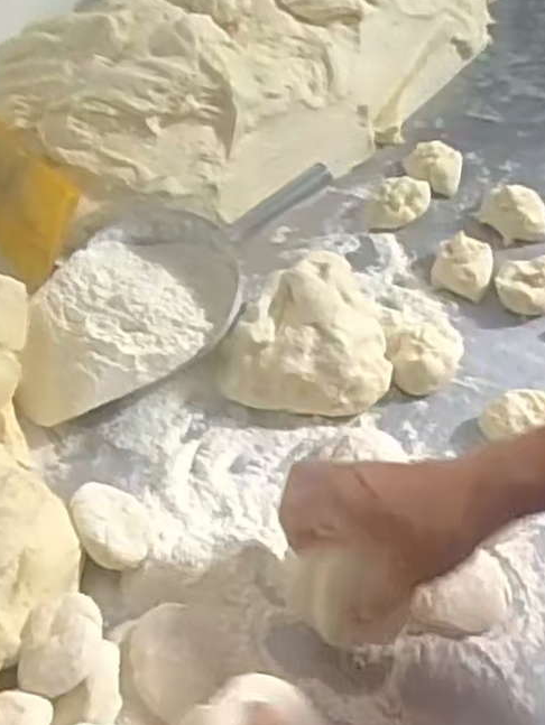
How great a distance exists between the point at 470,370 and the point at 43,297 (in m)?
0.341

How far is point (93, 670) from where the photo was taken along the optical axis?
0.489 meters

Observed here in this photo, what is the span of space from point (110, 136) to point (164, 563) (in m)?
0.351

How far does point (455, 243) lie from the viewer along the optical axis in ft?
2.305

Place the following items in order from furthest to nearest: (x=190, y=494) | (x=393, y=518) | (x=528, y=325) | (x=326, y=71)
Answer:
(x=326, y=71), (x=528, y=325), (x=190, y=494), (x=393, y=518)

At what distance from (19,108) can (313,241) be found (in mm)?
292

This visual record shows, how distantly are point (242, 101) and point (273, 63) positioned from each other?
0.196 feet

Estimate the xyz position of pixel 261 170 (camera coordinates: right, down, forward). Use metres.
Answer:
(-0.010, -0.172, 0.735)

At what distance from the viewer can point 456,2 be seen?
2.887 ft

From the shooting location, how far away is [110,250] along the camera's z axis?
0.678 metres

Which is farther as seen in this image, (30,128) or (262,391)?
(30,128)

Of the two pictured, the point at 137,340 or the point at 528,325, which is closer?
the point at 137,340

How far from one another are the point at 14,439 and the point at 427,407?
311 mm

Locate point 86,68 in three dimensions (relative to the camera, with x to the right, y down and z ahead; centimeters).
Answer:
(-16.3, -25.8, 70.5)

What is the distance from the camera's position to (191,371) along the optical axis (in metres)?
0.664

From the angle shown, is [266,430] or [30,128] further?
[30,128]

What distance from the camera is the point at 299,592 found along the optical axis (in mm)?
501

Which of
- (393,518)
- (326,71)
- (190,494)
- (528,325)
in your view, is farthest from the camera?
(326,71)

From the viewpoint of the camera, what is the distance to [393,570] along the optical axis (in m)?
0.460

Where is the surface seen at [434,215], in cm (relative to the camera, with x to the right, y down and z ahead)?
(14.7, -13.5, 76.5)

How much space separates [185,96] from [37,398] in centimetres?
27.7

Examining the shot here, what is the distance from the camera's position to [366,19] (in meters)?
0.771

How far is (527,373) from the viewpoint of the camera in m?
0.667
